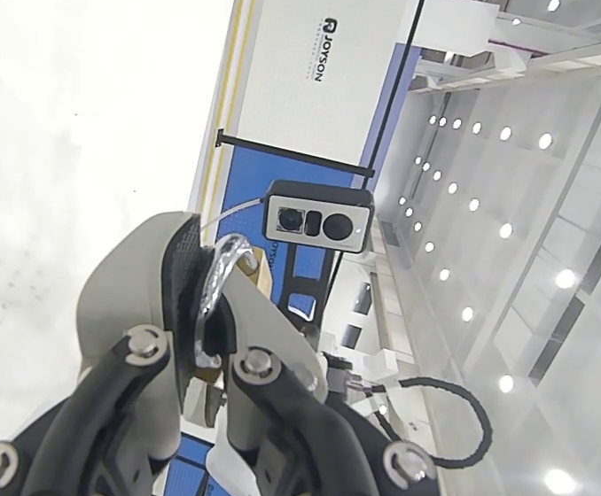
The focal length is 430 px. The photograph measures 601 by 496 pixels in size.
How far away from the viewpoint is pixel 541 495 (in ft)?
16.960

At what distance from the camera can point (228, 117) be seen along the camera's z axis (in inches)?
128.47

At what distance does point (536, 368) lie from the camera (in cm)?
570.2

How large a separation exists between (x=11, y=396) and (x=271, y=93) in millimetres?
3111

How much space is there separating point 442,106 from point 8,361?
853.2cm

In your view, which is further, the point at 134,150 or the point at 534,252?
the point at 534,252

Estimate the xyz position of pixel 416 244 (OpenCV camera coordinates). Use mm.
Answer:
(2043, -67, 8197)

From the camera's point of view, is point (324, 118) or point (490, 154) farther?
point (490, 154)

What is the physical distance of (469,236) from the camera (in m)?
7.128

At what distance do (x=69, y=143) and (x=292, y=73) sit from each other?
3018 millimetres

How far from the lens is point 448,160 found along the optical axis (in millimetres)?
7927

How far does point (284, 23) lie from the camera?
2999 mm

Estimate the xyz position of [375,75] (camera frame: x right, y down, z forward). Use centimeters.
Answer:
(49.9, -116.8, 304.3)

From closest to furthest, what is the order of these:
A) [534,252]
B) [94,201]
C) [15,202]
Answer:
[15,202], [94,201], [534,252]

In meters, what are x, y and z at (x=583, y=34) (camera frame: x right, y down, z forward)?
(3.308, -2.511, 5.542)

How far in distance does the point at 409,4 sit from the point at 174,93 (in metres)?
2.870

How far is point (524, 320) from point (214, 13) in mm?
6278

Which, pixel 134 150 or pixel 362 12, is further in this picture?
pixel 362 12

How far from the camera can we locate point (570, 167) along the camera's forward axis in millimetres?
5792

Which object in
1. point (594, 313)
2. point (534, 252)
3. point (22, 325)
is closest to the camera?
point (22, 325)

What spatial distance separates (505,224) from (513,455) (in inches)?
119.48

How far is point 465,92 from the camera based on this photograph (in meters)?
7.866

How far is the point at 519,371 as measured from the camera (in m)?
5.850
